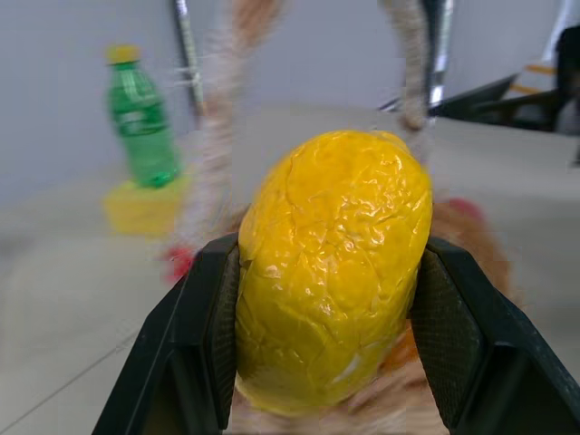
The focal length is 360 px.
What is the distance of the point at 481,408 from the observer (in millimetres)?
63

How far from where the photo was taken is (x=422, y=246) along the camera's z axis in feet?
0.265

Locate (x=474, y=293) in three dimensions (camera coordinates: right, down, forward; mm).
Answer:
(35, 14, 68)

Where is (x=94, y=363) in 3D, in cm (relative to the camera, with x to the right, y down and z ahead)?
(-16.5, 12.3, 29.7)

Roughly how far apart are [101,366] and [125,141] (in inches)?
9.91

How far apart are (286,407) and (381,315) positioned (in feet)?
0.105

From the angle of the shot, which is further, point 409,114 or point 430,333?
point 409,114

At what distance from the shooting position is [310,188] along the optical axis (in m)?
0.080

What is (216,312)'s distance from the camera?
6.6 centimetres

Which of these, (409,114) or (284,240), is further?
(409,114)

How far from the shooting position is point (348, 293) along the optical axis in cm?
7.2

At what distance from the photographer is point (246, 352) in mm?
78

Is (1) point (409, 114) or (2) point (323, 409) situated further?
(1) point (409, 114)

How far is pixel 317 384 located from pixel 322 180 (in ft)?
0.146

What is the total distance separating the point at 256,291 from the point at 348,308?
0.020m

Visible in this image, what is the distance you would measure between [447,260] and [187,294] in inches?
2.16

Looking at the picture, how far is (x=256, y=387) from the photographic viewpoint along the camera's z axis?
81mm

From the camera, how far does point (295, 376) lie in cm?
7.6

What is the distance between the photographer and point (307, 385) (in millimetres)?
77

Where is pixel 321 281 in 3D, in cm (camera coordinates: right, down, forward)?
(0.6, 1.3, 7.2)
